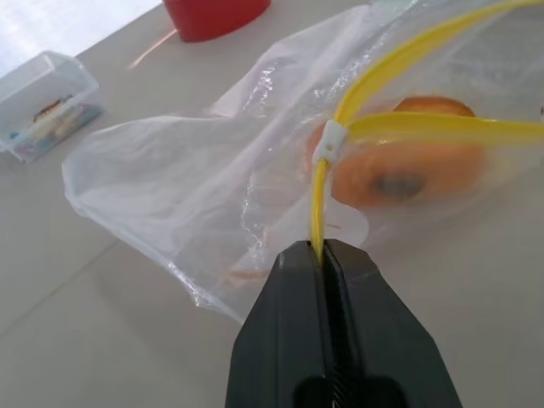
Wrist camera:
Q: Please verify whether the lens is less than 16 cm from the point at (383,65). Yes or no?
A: yes
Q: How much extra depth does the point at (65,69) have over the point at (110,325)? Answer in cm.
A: 20.9 cm farther.
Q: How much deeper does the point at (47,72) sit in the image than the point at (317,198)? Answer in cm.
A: Around 32.7 cm, I think.
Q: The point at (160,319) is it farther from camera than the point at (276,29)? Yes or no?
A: no
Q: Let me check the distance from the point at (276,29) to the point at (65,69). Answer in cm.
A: That's roughly 20.8 cm.
